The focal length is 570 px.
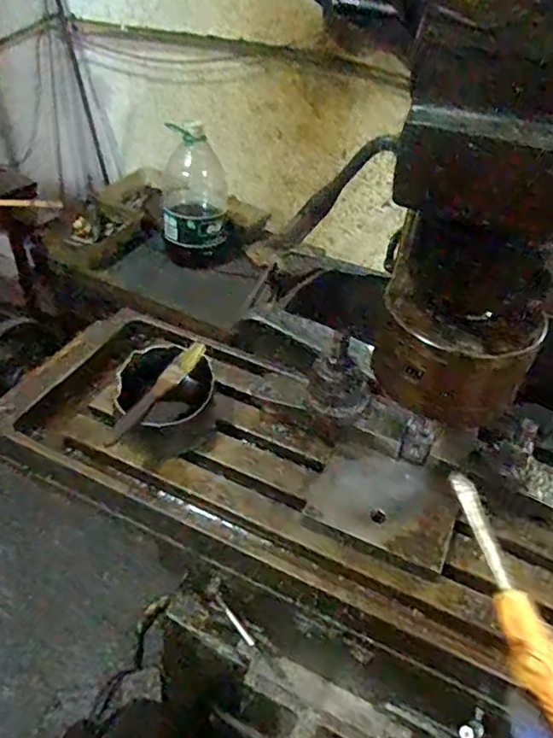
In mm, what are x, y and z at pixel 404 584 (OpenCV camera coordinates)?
(111, 188, 500)

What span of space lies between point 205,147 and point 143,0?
23.19 inches

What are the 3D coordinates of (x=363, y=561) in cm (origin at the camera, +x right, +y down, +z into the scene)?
(7.8, 17.1, 50.8)

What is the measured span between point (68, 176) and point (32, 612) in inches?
59.77

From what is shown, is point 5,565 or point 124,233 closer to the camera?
point 5,565

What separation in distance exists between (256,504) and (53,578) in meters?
1.049

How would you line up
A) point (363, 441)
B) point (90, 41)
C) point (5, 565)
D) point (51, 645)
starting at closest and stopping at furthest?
point (363, 441) < point (51, 645) < point (5, 565) < point (90, 41)

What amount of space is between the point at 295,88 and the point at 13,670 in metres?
1.616

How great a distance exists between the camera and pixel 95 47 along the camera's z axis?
1793 mm

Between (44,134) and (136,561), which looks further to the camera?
(44,134)

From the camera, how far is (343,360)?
1.802 feet

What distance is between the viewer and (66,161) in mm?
2097

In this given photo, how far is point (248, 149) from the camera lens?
6.164 feet

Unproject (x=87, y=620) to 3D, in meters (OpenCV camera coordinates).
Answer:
(-0.426, 0.566, 1.289)

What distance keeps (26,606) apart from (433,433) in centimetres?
117.1

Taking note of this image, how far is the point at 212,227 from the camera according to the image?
1.614 meters

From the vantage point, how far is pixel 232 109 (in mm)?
1756

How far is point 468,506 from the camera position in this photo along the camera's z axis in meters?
0.376

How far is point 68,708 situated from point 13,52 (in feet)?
5.774

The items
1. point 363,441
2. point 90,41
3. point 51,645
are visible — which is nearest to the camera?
point 363,441

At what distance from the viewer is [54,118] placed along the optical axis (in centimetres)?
195.7

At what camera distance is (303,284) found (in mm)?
794

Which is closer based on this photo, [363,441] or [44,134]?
[363,441]
